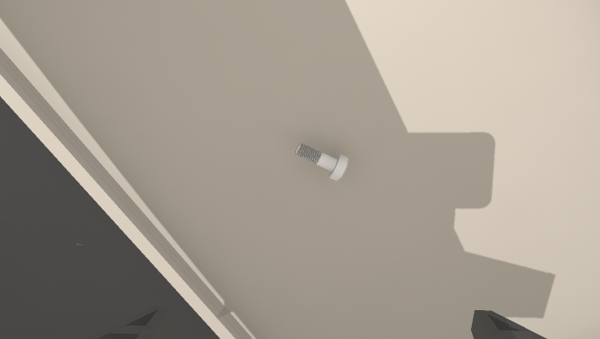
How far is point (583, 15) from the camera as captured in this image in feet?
0.528

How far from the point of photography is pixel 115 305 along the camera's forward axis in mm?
241

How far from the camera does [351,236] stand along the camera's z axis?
0.208 metres

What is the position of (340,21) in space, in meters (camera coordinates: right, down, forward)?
(0.016, -0.058, 0.169)

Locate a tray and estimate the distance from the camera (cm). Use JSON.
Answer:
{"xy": [436, 123], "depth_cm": 18.2}

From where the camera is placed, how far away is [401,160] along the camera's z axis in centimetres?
19.0

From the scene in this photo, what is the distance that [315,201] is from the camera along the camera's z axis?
0.202m

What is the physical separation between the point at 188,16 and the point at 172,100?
0.116ft

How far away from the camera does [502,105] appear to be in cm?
17.7

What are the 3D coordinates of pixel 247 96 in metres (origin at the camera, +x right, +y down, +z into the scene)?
(-0.022, -0.031, 0.184)

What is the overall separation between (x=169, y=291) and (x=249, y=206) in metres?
0.072

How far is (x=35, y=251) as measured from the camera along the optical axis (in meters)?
0.229

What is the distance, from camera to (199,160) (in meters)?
0.198

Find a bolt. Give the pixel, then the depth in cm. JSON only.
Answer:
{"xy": [325, 160], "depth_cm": 18.4}

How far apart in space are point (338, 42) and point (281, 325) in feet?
0.498

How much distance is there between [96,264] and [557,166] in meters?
0.230
